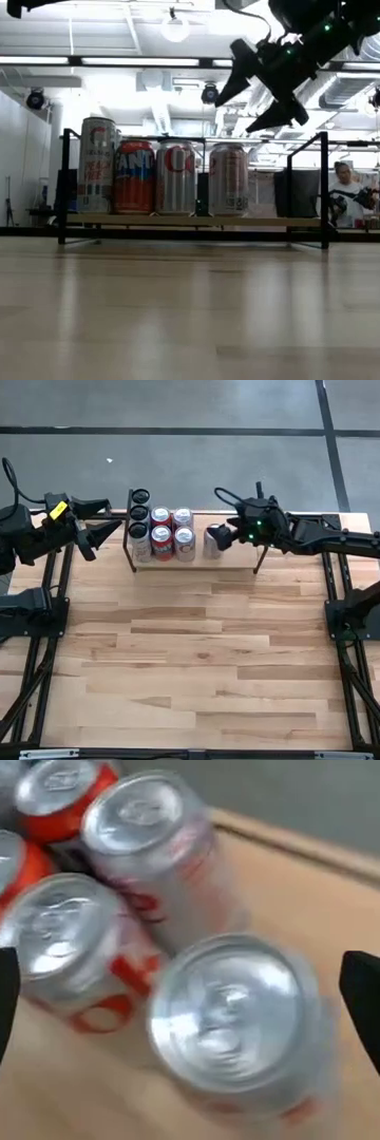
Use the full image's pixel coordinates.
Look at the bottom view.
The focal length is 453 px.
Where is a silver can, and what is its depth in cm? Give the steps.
Pixel: (231, 1015)
Endpoints: (146, 1023), (332, 1023)
Size in pixels = 332 - 146 = 186 px
Actual size: about 6.1 cm
Distance = focal length * actual size / size in pixels = 453 * 6.1 / 186 = 14.9 cm
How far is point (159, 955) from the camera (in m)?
0.236
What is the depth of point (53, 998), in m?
0.193
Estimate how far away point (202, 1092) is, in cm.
13.9
